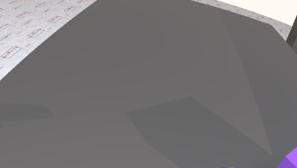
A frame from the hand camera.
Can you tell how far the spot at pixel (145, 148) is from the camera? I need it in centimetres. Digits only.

23.3

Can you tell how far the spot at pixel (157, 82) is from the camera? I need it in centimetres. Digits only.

33.3

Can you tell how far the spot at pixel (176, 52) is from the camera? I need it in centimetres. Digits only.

42.5

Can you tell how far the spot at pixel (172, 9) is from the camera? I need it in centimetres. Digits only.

65.5

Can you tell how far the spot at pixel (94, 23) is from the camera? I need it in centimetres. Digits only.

47.2

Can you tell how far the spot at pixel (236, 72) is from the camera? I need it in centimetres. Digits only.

41.2

